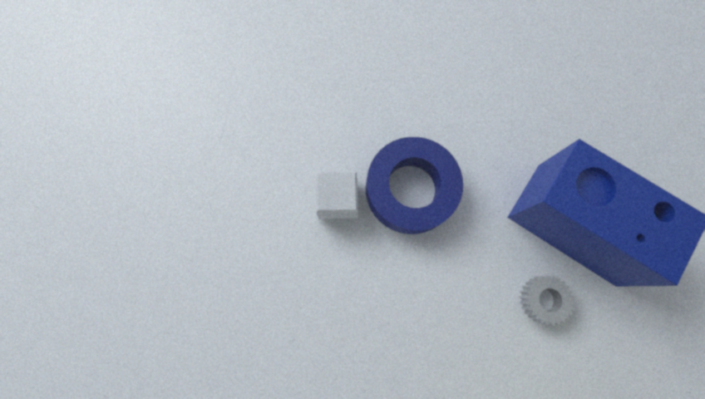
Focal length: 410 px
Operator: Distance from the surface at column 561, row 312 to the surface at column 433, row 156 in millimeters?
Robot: 120 mm
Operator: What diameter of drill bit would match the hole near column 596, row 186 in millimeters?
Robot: 21 mm
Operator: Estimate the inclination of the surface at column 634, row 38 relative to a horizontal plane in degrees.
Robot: 0 degrees
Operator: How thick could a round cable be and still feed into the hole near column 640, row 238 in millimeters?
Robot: 5 mm
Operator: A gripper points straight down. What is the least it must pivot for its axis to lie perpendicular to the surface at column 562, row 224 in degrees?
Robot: 90 degrees
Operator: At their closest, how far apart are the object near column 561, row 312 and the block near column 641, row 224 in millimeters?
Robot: 18 mm
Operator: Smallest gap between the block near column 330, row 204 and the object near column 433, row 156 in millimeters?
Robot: 6 mm
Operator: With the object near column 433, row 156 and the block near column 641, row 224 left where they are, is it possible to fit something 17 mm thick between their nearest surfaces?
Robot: yes
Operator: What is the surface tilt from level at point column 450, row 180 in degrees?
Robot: 0 degrees
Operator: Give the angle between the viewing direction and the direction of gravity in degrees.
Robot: 12 degrees
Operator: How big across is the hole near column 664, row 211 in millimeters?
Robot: 11 mm
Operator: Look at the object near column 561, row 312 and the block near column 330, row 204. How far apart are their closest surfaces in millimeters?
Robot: 111 mm
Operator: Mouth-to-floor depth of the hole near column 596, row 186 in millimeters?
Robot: 5 mm
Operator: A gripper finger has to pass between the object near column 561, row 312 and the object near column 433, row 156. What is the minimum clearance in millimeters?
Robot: 62 mm
